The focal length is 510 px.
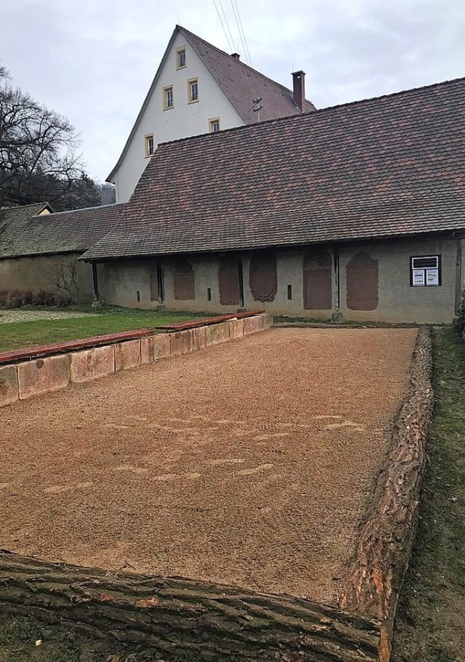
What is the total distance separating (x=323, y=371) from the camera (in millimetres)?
7422

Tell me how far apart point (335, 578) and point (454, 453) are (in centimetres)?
225

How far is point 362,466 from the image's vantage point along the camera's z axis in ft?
12.1

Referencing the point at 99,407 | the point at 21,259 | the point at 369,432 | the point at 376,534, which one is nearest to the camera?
the point at 376,534

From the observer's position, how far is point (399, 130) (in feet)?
56.7

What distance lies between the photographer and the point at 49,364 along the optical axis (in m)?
6.33

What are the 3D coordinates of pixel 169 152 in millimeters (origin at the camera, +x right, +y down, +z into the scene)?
(-2880, -8156, 23344)

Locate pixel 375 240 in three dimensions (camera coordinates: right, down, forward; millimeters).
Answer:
(4170, -2639, 14805)

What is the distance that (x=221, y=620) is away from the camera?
2029 millimetres

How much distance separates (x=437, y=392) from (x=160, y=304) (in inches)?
565

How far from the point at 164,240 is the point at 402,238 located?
28.5 ft

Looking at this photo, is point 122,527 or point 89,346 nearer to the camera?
point 122,527

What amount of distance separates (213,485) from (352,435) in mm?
1547

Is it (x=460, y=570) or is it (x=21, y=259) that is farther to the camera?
(x=21, y=259)

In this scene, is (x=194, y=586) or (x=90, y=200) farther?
(x=90, y=200)

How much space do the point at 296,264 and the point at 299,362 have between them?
8889 mm

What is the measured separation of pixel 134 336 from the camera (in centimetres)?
852

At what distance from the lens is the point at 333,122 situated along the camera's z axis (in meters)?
19.3

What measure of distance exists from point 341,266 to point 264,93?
2494 centimetres

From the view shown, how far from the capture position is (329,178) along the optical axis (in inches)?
690

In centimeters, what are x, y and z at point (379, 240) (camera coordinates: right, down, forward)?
(431, -264, 1492)

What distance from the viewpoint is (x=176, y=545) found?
105 inches

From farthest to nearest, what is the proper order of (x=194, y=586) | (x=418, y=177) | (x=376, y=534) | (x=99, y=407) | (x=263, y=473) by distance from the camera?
(x=418, y=177)
(x=99, y=407)
(x=263, y=473)
(x=376, y=534)
(x=194, y=586)
